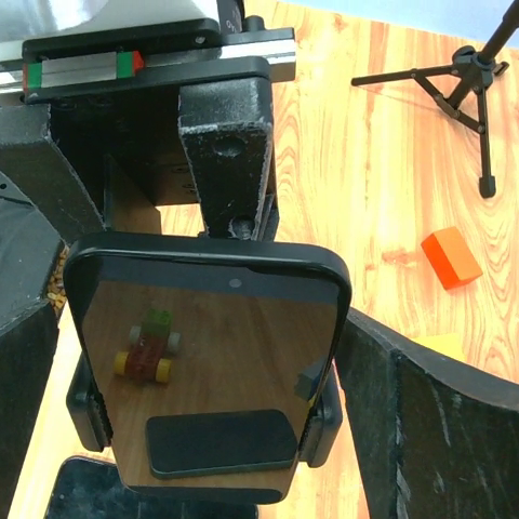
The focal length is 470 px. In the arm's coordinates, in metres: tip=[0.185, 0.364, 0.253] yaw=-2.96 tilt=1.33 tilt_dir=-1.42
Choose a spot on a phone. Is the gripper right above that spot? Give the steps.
Phone: pixel (211, 316)
Going straight down, the gripper lands at: (171, 411)
Offset right in the image ≈ 0.003 m
Offset up in the image ≈ -0.012 m (as if seen from straight overhead; perspective puts the point's pixel above the landing spot)
Image right, in the arm's axes = (cos(yaw), sin(yaw)) = (cos(-2.96), sin(-2.96)) = (-0.984, -0.181)
Image up, in the arm's axes = (-sin(yaw), cos(yaw)) = (0.181, -0.984)
Move = offset right × image right + offset up × image up = 0.003 × (-0.984, -0.181) + (-0.012) × (0.181, -0.984) = (-0.005, 0.011) m
Goal = tip + move = (0.185, 0.364) + (-0.005, 0.011) = (0.180, 0.375) m
Distance to move = √((-0.005)² + 0.011²) = 0.012 m
Lined up (within 0.02 m)? 0.012 < 0.02, so yes
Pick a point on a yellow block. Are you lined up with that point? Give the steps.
Yellow block: pixel (447, 341)
Going straight down, the gripper lands at: (171, 411)
Offset right in the image ≈ 0.229 m
Offset up in the image ≈ 0.057 m
Image right, in the arm's axes = (cos(yaw), sin(yaw)) = (cos(-2.96), sin(-2.96)) = (-0.984, -0.181)
Image up, in the arm's axes = (-sin(yaw), cos(yaw)) = (0.181, -0.984)
Move = offset right × image right + offset up × image up = 0.229 × (-0.984, -0.181) + 0.057 × (0.181, -0.984) = (-0.215, -0.098) m
Goal = tip + move = (0.185, 0.364) + (-0.215, -0.098) = (-0.030, 0.266) m
Distance to move = √((-0.215)² + (-0.098)²) = 0.236 m
Lined up (within 0.02 m)? 0.236 ≥ 0.02, so no
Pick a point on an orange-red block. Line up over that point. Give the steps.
Orange-red block: pixel (447, 251)
Going straight down, the gripper lands at: (171, 411)
Offset right in the image ≈ 0.239 m
Offset up in the image ≈ 0.135 m
Image right, in the arm's axes = (cos(yaw), sin(yaw)) = (cos(-2.96), sin(-2.96)) = (-0.984, -0.181)
Image up, in the arm's axes = (-sin(yaw), cos(yaw)) = (0.181, -0.984)
Move = offset right × image right + offset up × image up = 0.239 × (-0.984, -0.181) + 0.135 × (0.181, -0.984) = (-0.211, -0.176) m
Goal = tip + move = (0.185, 0.364) + (-0.211, -0.176) = (-0.026, 0.188) m
Distance to move = √((-0.211)² + (-0.176)²) = 0.275 m
Lined up already (within 0.02 m)? 0.275 ≥ 0.02, so no
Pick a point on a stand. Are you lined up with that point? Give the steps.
Stand: pixel (475, 67)
Going straight down, the gripper lands at: (171, 411)
Offset right in the image ≈ 0.279 m
Offset up in the image ≈ 0.311 m
Image right, in the arm's axes = (cos(yaw), sin(yaw)) = (cos(-2.96), sin(-2.96)) = (-0.984, -0.181)
Image up, in the arm's axes = (-sin(yaw), cos(yaw)) = (0.181, -0.984)
Move = offset right × image right + offset up × image up = 0.279 × (-0.984, -0.181) + 0.311 × (0.181, -0.984) = (-0.218, -0.357) m
Goal = tip + move = (0.185, 0.364) + (-0.218, -0.357) = (-0.033, 0.007) m
Distance to move = √((-0.218)² + (-0.357)²) = 0.418 m
Lined up (within 0.02 m)? 0.418 ≥ 0.02, so no
